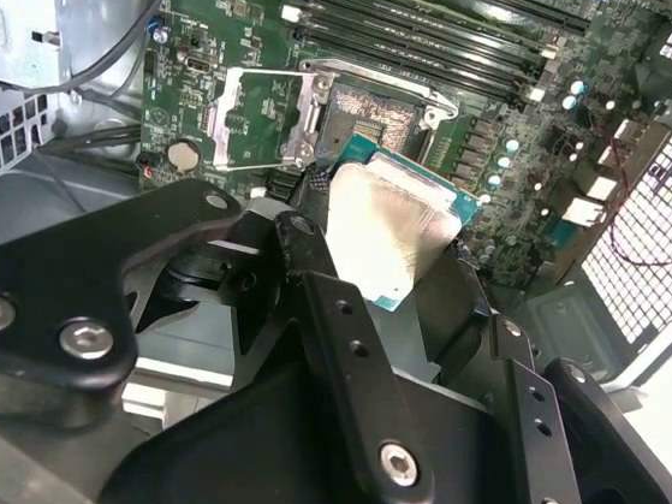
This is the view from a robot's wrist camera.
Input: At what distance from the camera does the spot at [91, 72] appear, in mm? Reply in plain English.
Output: In camera coordinates, the spot at [91, 72] has a depth of 240 mm.
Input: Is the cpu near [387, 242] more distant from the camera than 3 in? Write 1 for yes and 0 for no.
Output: 1
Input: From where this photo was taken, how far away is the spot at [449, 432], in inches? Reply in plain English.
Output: Seen from the camera, the spot at [449, 432] lies at a depth of 3.1 in.
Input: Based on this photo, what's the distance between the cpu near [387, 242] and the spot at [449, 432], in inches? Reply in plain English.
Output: From the cpu near [387, 242] to the spot at [449, 432] it is 3.0 in.
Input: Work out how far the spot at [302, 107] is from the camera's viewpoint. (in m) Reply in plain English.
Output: From the viewpoint of this photo, the spot at [302, 107] is 0.293 m away.
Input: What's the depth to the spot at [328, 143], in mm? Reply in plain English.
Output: The range from the camera to the spot at [328, 143] is 313 mm.
